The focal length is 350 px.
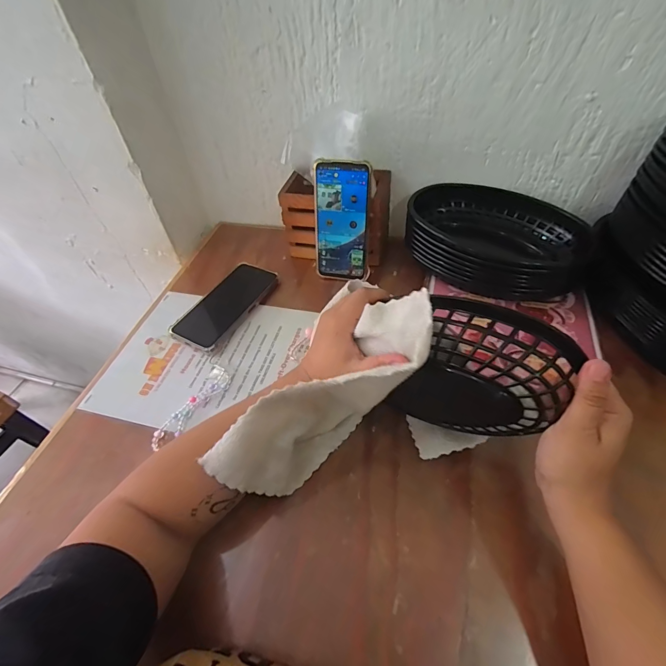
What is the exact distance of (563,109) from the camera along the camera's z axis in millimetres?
411

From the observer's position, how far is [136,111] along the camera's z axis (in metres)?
0.458

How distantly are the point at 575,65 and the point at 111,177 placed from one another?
23.55 inches

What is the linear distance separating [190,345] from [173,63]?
1.235 ft

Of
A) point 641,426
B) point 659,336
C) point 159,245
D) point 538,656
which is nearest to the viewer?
point 538,656

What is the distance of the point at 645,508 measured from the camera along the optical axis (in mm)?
315

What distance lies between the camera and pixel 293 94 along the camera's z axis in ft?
1.555

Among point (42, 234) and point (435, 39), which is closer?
point (435, 39)

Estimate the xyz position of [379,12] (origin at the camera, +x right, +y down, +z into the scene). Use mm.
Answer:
(51, -354, 389)

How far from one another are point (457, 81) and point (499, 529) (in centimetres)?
48.5

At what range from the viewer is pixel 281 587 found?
0.304 meters

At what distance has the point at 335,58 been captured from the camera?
43.2 centimetres

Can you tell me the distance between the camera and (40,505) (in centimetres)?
35.8

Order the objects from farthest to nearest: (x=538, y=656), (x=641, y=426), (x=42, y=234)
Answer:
(x=42, y=234)
(x=641, y=426)
(x=538, y=656)

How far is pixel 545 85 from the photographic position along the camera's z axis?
399 mm

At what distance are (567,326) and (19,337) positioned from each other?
1.436m

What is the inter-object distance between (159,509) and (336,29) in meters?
0.528

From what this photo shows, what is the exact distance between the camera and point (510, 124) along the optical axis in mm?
438

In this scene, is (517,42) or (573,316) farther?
(573,316)

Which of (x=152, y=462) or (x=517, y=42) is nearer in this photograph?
(x=152, y=462)

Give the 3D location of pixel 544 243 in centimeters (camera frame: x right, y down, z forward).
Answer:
(28.1, -11.9, 46.8)

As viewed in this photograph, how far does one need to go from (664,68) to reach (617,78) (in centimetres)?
3.9

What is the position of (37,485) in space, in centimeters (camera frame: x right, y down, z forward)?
(-31.2, 16.1, 37.3)
